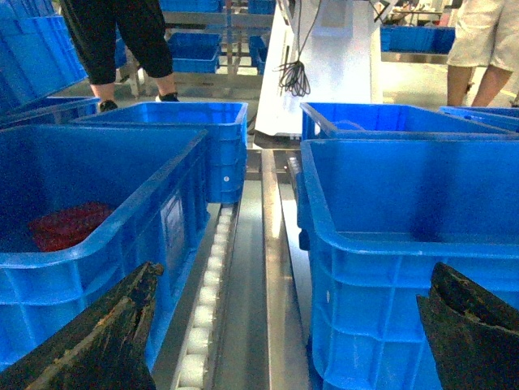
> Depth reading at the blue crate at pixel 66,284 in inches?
Approximately 7 inches.
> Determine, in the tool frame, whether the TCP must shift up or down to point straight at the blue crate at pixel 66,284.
Down.
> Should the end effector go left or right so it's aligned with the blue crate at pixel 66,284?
Left.
